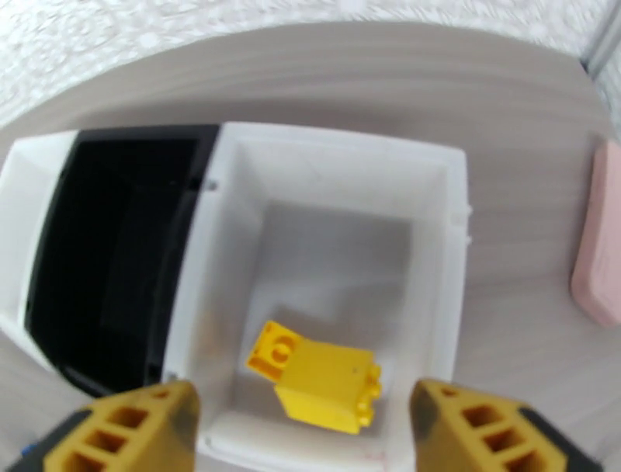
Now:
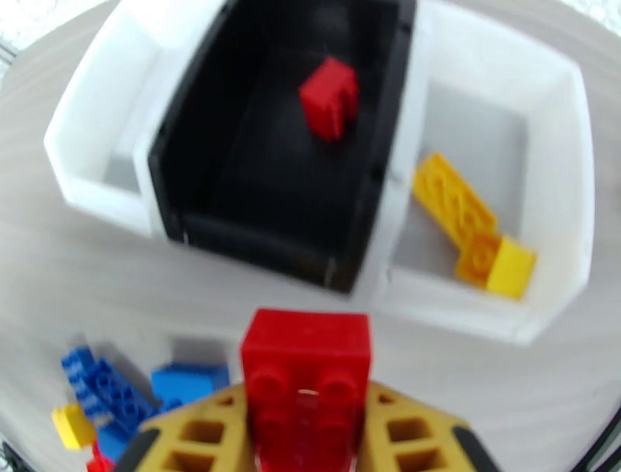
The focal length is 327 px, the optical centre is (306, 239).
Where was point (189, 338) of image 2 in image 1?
hidden
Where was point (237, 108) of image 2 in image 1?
[100, 259]
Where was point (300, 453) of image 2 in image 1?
moved
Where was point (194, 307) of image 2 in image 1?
hidden
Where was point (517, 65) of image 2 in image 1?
[369, 173]
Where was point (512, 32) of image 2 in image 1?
[347, 135]
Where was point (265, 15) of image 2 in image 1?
[107, 161]
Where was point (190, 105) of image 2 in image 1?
[45, 279]
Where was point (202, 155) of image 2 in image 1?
[71, 313]
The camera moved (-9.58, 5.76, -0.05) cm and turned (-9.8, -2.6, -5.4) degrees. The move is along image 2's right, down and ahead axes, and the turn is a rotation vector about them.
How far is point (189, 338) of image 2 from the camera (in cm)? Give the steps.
Same point in image 1: hidden, so can't triangulate
Depth ≈ 21.8 cm
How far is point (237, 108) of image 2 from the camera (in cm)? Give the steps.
Same point in image 1: (100, 259)
Lens distortion: too large to triangulate
Depth ≈ 21.2 cm
